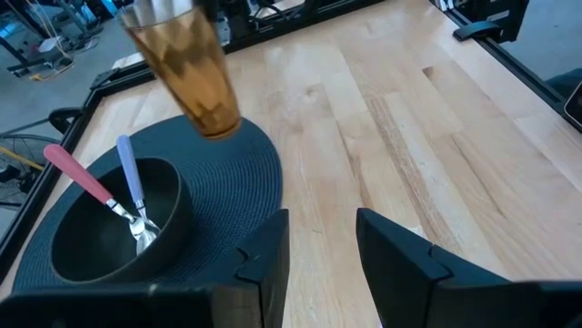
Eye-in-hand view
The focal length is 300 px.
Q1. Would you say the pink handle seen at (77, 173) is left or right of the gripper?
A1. left

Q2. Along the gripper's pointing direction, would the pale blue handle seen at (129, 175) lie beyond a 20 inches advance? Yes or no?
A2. No.

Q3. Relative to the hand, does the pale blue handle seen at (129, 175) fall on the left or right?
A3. left

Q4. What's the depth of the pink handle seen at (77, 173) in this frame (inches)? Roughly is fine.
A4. 13

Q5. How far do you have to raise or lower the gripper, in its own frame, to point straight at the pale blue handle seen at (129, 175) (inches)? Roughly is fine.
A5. down 3

